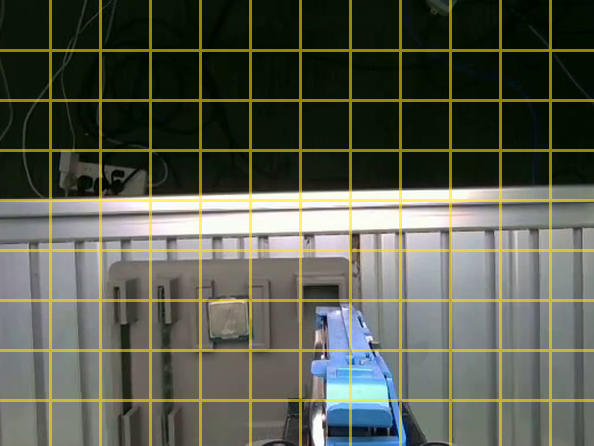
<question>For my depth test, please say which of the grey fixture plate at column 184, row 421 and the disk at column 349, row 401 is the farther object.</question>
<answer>the grey fixture plate</answer>
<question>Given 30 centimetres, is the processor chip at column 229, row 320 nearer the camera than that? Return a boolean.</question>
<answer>false</answer>
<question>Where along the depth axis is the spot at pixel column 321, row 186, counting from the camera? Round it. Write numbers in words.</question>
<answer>one hundred twenty-four centimetres</answer>
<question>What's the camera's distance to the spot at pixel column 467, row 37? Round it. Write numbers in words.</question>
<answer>one hundred twenty-three centimetres</answer>
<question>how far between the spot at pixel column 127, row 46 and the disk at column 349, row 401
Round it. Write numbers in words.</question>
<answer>one hundred thirty-four centimetres</answer>
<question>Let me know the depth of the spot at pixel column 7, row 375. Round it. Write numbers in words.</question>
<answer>forty centimetres</answer>
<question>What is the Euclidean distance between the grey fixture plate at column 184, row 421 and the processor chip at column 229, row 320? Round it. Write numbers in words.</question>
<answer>ten centimetres</answer>
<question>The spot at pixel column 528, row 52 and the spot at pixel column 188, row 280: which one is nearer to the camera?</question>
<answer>the spot at pixel column 188, row 280</answer>
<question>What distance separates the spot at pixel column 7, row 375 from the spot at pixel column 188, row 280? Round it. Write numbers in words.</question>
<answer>eighteen centimetres</answer>
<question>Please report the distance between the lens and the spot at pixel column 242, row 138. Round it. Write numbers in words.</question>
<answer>one hundred twenty-four centimetres</answer>
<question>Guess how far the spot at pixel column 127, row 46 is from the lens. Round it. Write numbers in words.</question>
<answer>one hundred twenty-six centimetres</answer>
